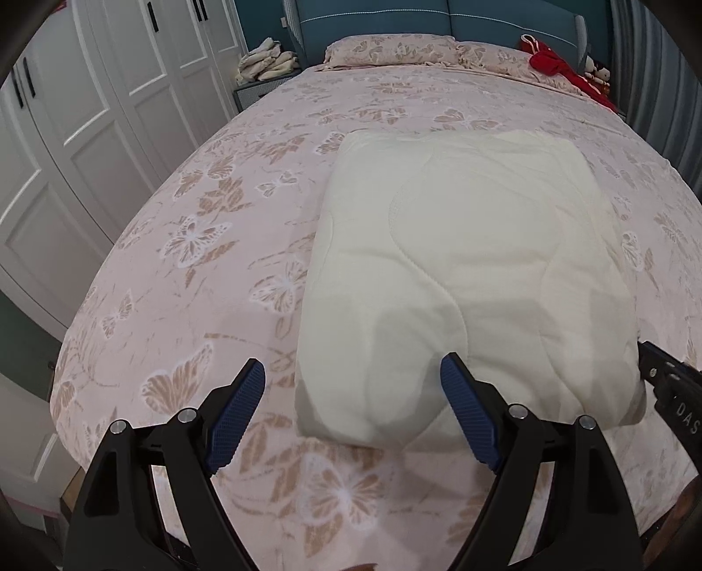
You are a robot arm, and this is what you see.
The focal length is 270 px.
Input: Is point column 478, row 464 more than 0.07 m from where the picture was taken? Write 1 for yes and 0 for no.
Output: 1
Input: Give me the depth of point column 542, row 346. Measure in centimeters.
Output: About 10.1 cm
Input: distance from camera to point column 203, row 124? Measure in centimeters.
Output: About 117.8 cm
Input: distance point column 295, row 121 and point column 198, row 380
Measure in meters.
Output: About 0.588 m
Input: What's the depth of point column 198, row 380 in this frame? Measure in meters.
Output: About 0.211 m
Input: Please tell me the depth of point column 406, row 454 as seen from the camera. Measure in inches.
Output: About 6.3 in
